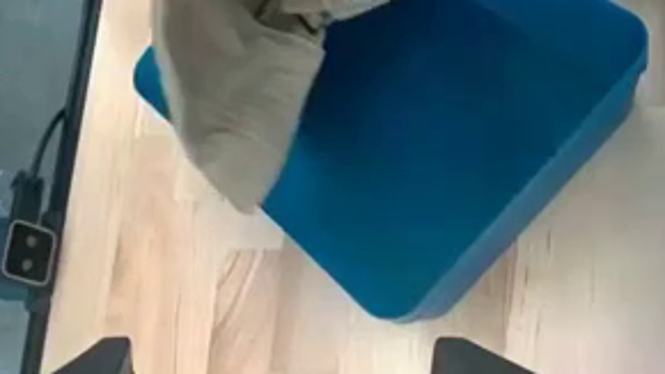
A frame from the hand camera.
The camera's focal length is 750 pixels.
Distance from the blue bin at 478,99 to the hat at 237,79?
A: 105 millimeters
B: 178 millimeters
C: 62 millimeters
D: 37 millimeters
B
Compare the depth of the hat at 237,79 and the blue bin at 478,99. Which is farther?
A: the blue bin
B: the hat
A
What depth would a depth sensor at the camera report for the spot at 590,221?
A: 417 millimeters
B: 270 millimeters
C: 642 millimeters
A
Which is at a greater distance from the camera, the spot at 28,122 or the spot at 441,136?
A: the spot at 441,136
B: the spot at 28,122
B
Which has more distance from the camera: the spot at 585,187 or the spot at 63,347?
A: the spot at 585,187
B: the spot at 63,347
B
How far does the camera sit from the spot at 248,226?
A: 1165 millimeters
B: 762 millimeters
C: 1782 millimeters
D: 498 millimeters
D
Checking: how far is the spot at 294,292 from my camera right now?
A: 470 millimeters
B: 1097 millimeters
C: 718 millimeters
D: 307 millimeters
A
